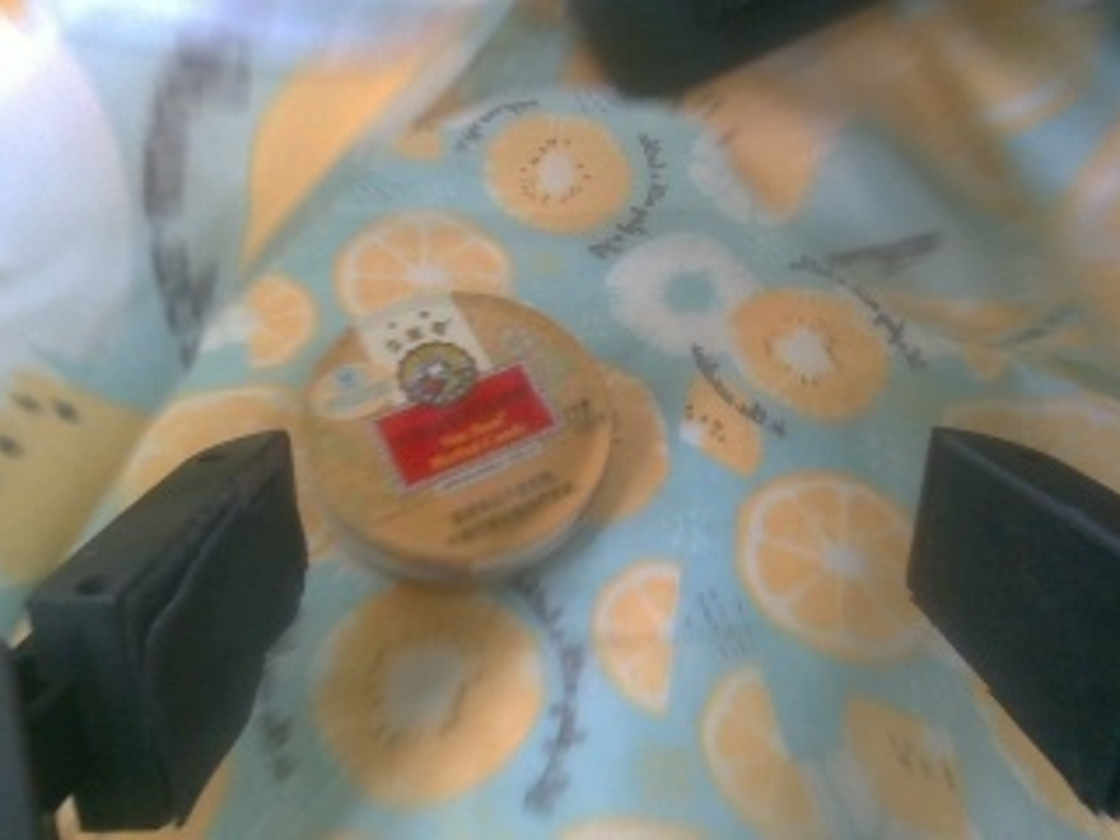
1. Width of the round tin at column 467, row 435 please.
Approximately 6.6 cm
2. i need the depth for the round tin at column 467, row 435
Approximately 16.7 cm
